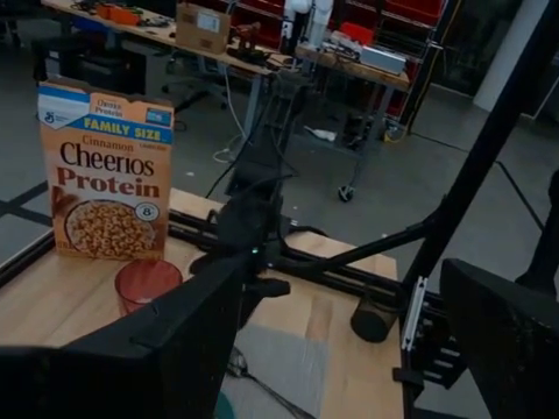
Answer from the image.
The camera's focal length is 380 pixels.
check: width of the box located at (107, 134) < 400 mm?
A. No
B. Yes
B
